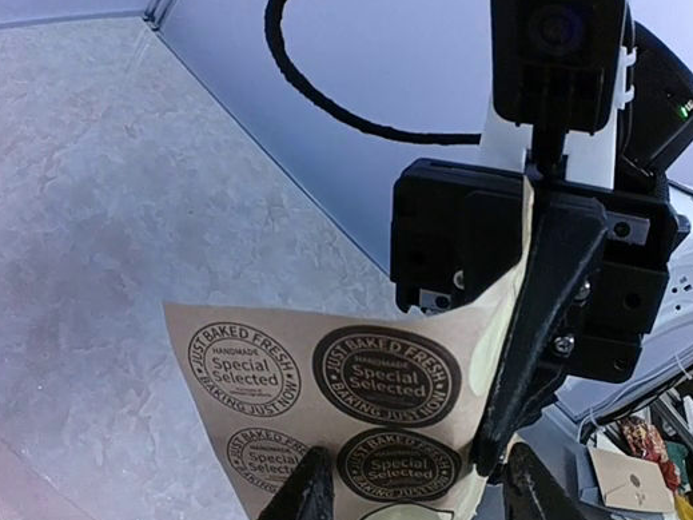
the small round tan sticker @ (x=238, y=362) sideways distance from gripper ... Left 35 millimetres
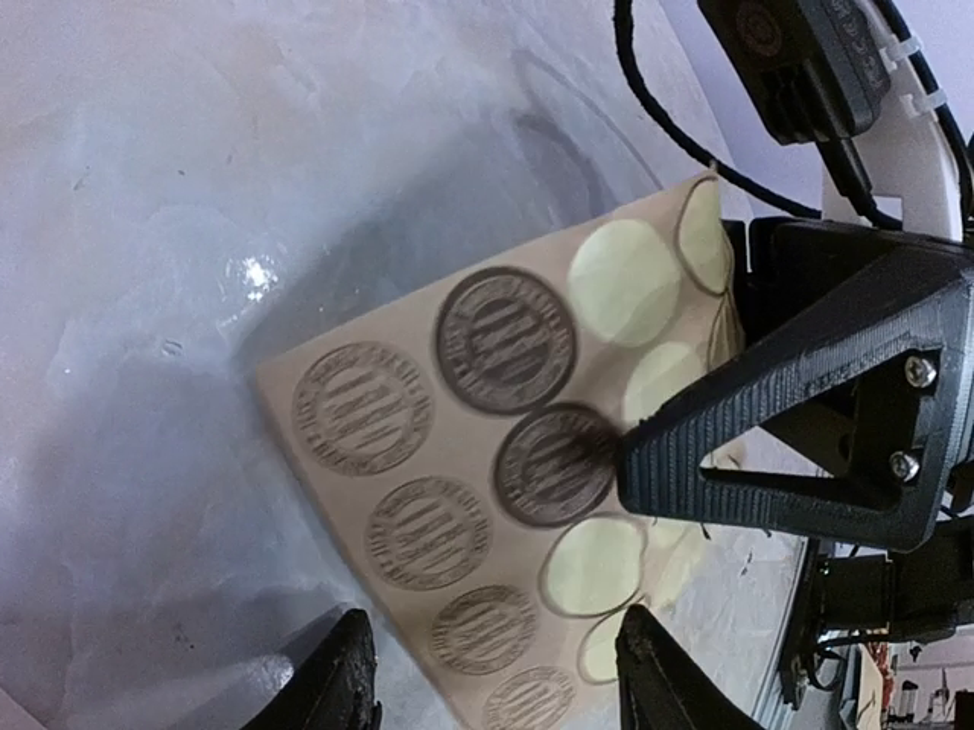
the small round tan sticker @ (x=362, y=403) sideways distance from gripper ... Left 24 millimetres
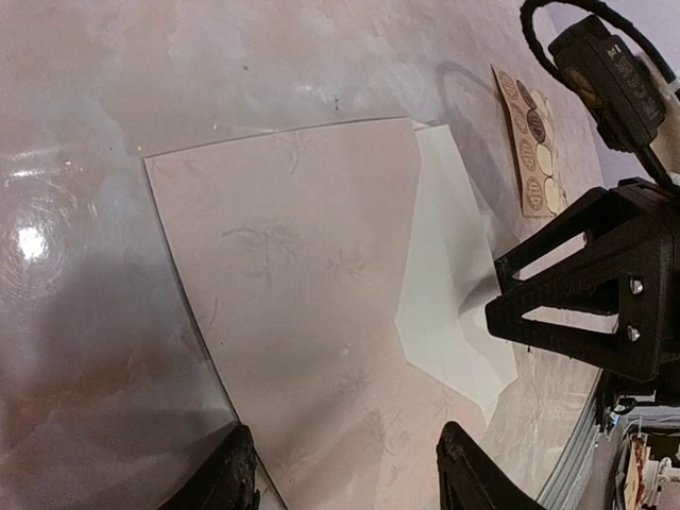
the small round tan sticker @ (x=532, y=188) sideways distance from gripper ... Right 137 millimetres
